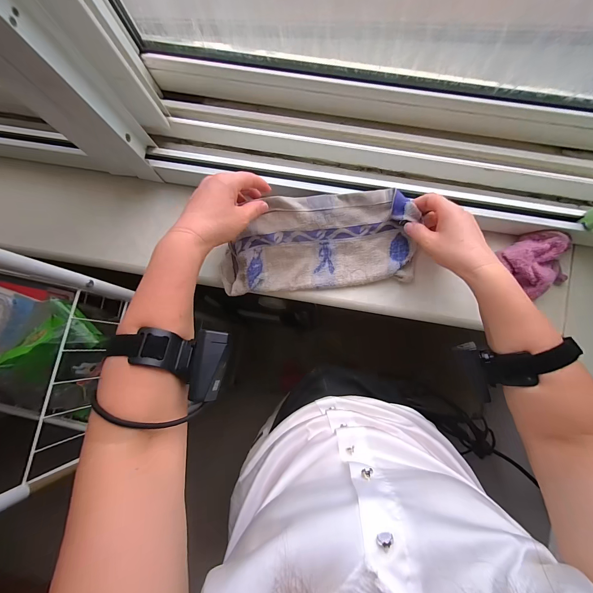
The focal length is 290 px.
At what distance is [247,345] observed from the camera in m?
1.23

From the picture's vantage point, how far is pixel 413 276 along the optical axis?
1.442 ft

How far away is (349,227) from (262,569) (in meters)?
0.40

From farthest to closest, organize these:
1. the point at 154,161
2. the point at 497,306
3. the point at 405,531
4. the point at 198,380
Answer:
the point at 154,161 > the point at 497,306 > the point at 198,380 > the point at 405,531

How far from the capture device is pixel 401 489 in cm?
22.6

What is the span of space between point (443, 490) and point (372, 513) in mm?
71

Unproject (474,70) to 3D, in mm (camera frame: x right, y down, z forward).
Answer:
(220, -275, 367)

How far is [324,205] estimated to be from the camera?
1.392ft

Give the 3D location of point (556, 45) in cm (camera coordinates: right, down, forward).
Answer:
(28.4, -27.1, 32.4)

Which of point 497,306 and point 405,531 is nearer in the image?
point 405,531

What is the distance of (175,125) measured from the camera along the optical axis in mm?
471

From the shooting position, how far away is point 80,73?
0.33 metres

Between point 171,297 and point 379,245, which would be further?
point 379,245

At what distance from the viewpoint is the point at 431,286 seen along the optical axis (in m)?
0.45

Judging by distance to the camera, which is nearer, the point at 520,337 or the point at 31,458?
the point at 520,337

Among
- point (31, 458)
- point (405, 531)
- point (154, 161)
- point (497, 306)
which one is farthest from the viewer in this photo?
point (154, 161)

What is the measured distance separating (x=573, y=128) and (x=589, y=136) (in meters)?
0.03

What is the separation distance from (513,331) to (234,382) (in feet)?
3.52

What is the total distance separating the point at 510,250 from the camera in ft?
1.36

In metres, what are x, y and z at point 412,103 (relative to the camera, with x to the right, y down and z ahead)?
(0.166, -0.271, 0.424)

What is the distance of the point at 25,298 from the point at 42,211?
160 mm

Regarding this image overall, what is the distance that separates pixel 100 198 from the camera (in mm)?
505

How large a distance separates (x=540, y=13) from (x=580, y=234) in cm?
27.4
